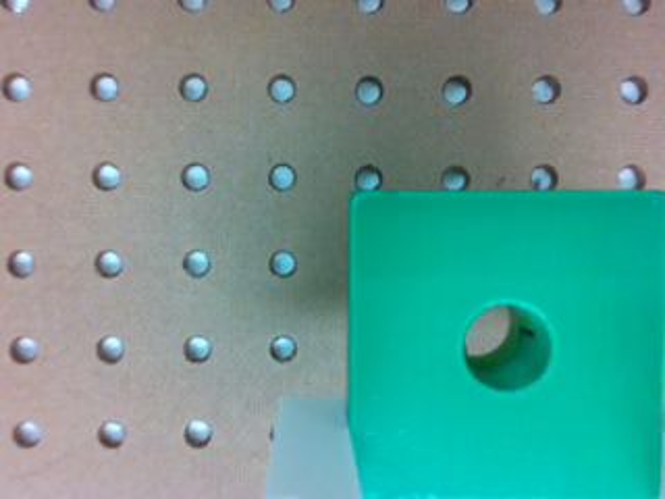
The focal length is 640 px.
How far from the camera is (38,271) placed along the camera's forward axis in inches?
7.34

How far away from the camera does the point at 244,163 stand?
185 millimetres

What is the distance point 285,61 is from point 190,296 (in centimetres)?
7.3

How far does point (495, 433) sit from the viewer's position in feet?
0.384

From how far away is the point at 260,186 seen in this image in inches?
7.29

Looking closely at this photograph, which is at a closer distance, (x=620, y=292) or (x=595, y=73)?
(x=620, y=292)

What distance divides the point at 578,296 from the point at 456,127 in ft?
0.267

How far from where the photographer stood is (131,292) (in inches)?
7.36

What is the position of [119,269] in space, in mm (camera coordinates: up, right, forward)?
(-6, -63, 187)

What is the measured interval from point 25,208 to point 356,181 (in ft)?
0.314

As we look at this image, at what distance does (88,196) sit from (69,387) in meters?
0.056

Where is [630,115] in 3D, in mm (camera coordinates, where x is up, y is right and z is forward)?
(38, 85, 185)

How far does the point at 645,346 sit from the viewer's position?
116mm

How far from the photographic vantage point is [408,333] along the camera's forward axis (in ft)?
0.383

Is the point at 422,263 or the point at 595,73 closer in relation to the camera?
the point at 422,263

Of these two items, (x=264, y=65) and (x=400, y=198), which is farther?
(x=264, y=65)

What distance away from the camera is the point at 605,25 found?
18.3cm

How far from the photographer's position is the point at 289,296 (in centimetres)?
18.7

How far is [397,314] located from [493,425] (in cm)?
2.7

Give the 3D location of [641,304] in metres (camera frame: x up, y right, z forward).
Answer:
(-0.010, 0.055, 0.116)
